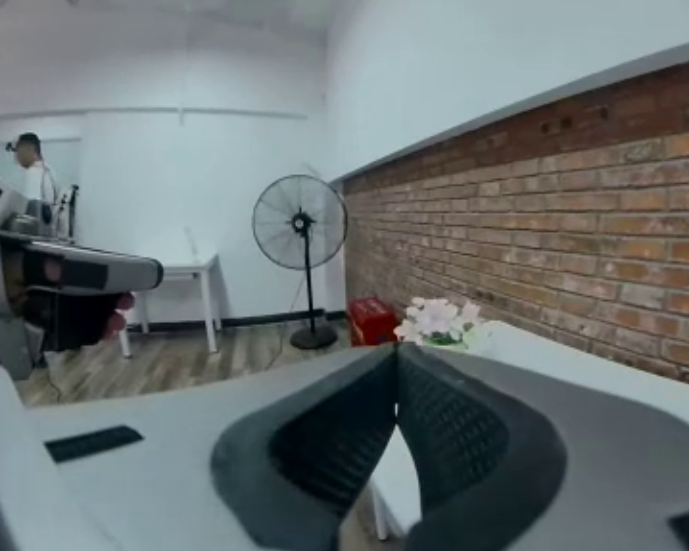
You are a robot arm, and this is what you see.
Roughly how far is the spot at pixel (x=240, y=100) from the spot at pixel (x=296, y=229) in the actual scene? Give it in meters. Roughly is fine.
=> roughly 1.47m
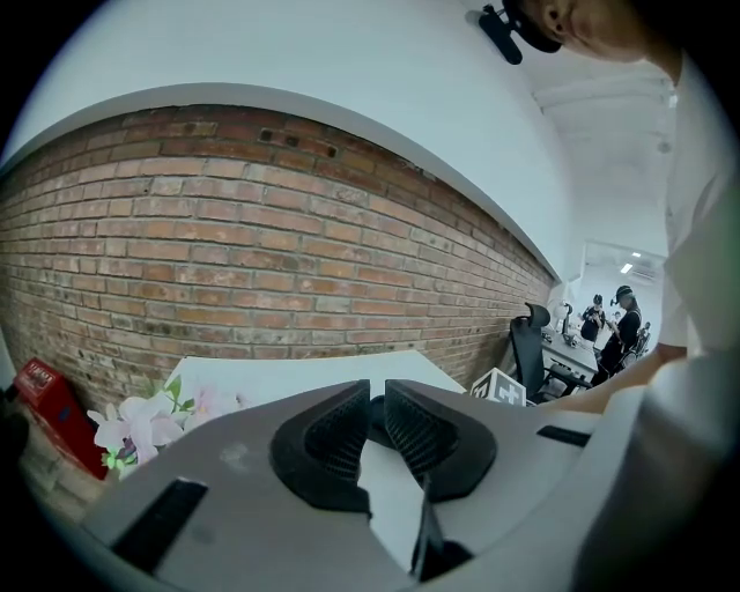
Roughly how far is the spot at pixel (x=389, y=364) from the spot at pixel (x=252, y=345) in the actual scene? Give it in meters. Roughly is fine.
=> roughly 0.45m
